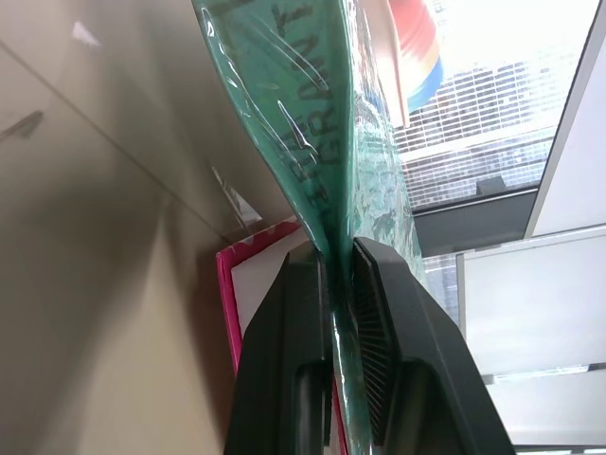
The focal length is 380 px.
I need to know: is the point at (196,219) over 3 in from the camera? Yes
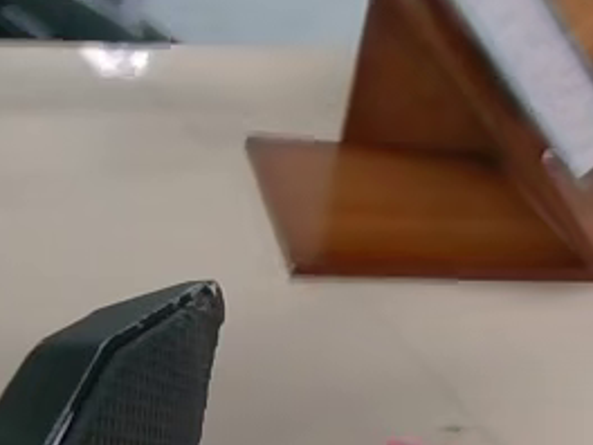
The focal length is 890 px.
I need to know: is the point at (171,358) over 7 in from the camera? No
